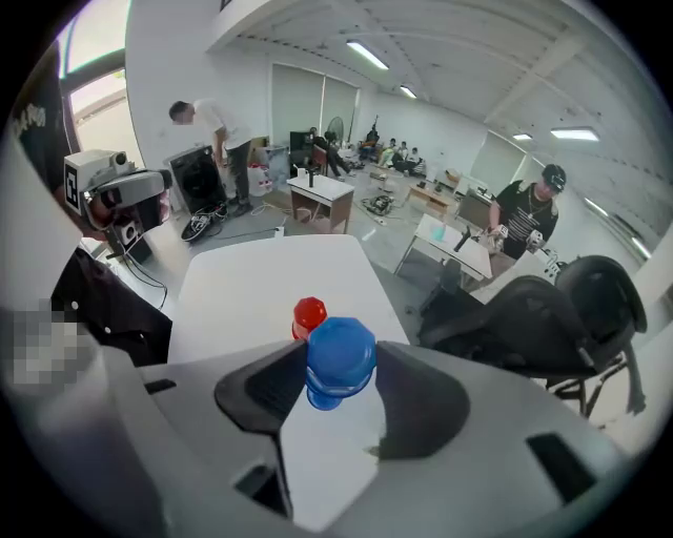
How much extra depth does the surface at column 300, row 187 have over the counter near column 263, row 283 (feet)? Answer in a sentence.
The front-to-back separation from the counter near column 263, row 283 back to the surface at column 300, row 187 is 3.5 feet.

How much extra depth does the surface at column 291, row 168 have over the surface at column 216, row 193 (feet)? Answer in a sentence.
The front-to-back separation from the surface at column 216, row 193 back to the surface at column 291, row 168 is 4.2 feet.

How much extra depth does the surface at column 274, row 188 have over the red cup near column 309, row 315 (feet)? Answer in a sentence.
The front-to-back separation from the red cup near column 309, row 315 back to the surface at column 274, row 188 is 8.4 feet.

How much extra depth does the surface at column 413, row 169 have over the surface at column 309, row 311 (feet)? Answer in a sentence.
The front-to-back separation from the surface at column 309, row 311 back to the surface at column 413, row 169 is 14.8 feet.

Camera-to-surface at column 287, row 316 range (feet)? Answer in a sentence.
In camera coordinates, the surface at column 287, row 316 has a depth of 1.2 feet.

